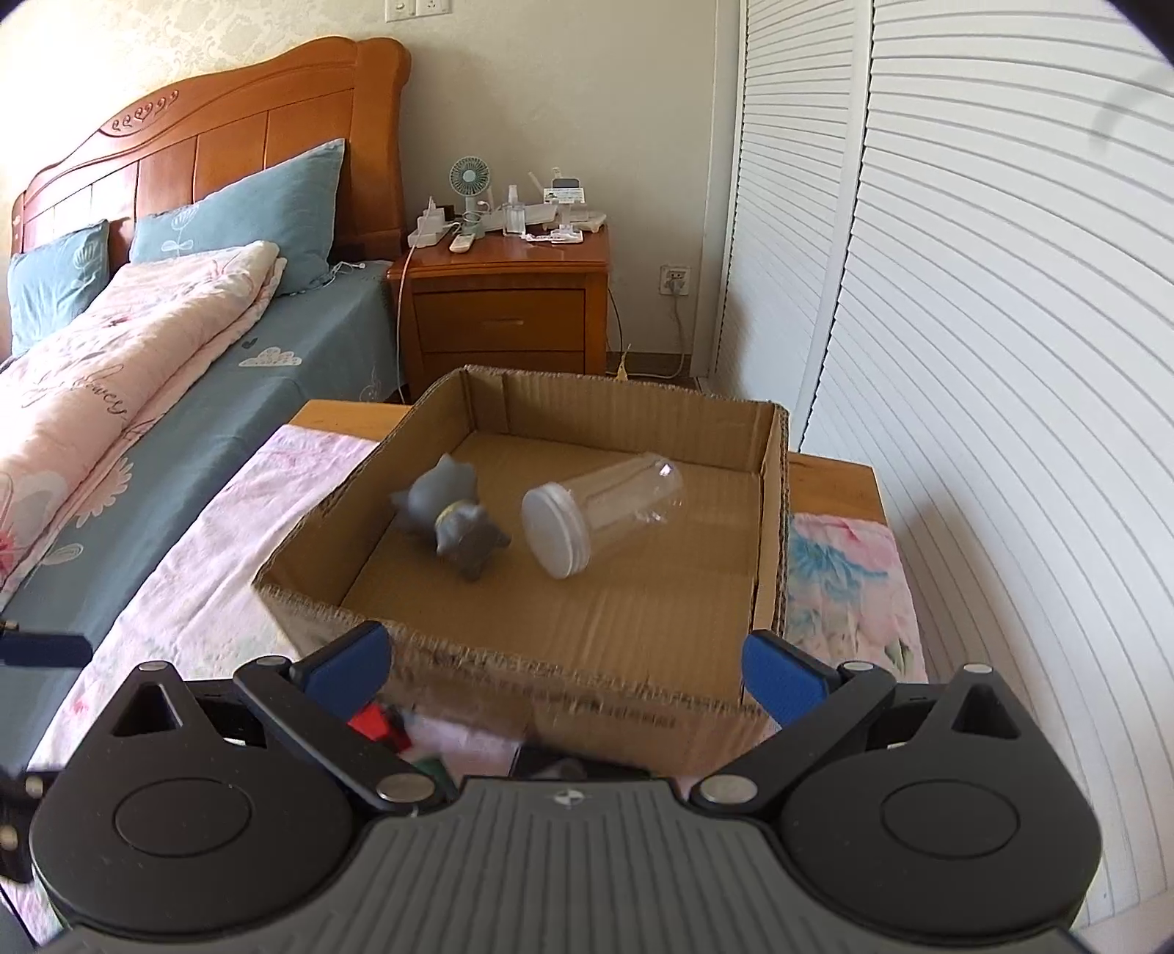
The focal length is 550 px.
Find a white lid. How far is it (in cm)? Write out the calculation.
Pixel: (556, 528)
Opposite edges: (536, 488), (574, 573)
Size in the image = √((574 - 536)² + (573 - 488)²) = 93 px
True size ≈ 5.1 cm
Depth = focal length × true size / size in the image = 550 × 5.1 / 93 = 30.2 cm
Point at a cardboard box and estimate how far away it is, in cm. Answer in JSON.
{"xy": [617, 660], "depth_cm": 27.9}
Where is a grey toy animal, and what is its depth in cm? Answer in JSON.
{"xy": [442, 511], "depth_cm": 31.4}
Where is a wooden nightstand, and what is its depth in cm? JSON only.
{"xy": [511, 303], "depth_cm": 110.3}
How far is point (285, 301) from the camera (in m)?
1.008
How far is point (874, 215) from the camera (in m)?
0.510
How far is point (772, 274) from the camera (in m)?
0.981
